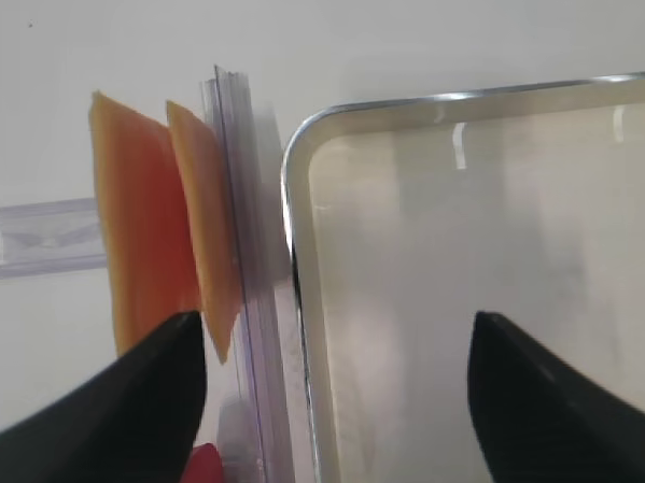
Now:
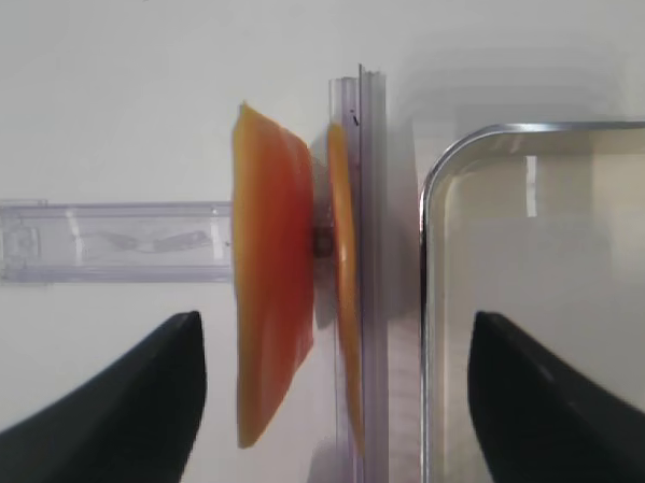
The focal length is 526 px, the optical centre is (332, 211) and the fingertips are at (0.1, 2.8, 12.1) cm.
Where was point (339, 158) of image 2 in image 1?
[181, 134]
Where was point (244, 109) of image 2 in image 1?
[98, 96]
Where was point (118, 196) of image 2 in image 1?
[23, 198]
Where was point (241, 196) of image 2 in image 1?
[102, 177]
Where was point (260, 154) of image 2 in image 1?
[116, 137]
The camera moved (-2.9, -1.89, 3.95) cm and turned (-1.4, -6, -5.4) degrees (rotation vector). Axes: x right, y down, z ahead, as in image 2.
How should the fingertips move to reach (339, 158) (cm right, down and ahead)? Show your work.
Match in image 1: (181, 134)
Lens distortion: small
Corrected for the turn = (181, 134) rotated by (1.4, 6, 5.4) degrees = (247, 112)
Parallax in x = 247 - 339 = -92 px
Pixels from centre = 247 - 332 = -85 px
Depth = (focal length * move right - pixels from centre * move ahead) / parallax = (526 * (-2.9) - (-85) * 3.95) / (-92) = (-1525.4 - (-335.75)) / (-92) = -1189.65 / (-92) = 12.9 cm
Right of the camera = (x - centre x) * depth / focal length = (339 - 332) * 12.9 / 526 = 0.2 cm
Down from the camera = (y - centre y) * depth / focal length = (158 - 211) * 12.9 / 526 = -1.3 cm
Offset = (right, down, depth) - fingertips = (0.2, -1.3, 12.9) - (0.1, 2.8, 12.1) = (0.1, -4.1, 0.8) cm
Between the fingers? no
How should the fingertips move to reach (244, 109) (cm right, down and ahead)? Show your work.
Match in image 1: (98, 96)
Lens distortion: small
Corrected for the turn = (98, 96) rotated by (1.4, 6, 5.4) degrees = (172, 69)
Parallax in x = 172 - 244 = -72 px
Pixels from centre = 172 - 332 = -160 px
Depth = (focal length * move right - pixels from centre * move ahead) / parallax = (526 * (-2.9) - (-160) * 3.95) / (-72) = (-1525.4 - (-632)) / (-72) = -893.4 / (-72) = 12.4 cm
Right of the camera = (x - centre x) * depth / focal length = (244 - 332) * 12.4 / 526 = -2.1 cm
Down from the camera = (y - centre y) * depth / focal length = (109 - 211) * 12.4 / 526 = -2.4 cm
Offset = (right, down, depth) - fingertips = (-2.1, -2.4, 12.4) - (0.1, 2.8, 12.1) = (-2.2, -5.2, 0.3) cm
Between the fingers? no
